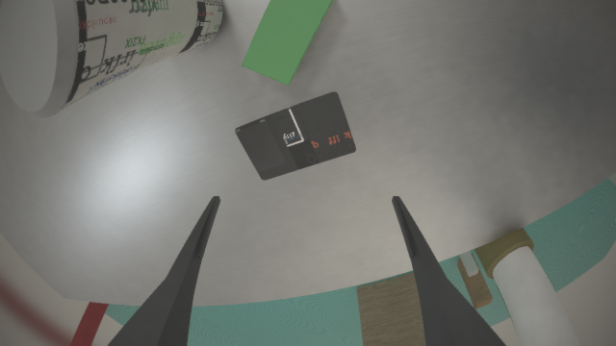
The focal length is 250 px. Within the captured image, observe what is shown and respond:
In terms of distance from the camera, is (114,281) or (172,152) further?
(114,281)

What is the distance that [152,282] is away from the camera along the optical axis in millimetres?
345

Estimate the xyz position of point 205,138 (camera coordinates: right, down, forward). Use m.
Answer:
(-0.086, -0.029, 0.200)

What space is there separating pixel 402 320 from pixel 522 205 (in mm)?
1597

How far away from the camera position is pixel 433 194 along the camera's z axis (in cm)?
23.1

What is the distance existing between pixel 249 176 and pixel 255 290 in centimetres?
20.1

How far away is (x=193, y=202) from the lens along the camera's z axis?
0.787 ft

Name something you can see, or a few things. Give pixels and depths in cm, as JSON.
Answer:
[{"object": "block", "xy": [284, 37], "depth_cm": 13.2}, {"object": "card", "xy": [297, 136], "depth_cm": 19.8}, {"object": "can", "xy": [92, 44], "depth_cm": 4.7}]

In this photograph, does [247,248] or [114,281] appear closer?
[247,248]

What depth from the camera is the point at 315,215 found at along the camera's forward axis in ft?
0.808

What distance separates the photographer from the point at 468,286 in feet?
4.829

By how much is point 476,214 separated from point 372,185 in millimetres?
146

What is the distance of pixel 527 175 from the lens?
217 mm

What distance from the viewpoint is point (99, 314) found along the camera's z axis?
162.6 centimetres

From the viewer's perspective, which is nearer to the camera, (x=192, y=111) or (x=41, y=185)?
(x=192, y=111)

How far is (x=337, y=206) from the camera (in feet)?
0.784

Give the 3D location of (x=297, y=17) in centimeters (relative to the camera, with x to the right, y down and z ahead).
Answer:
(-0.6, -8.8, 12.5)

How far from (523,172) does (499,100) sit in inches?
4.18
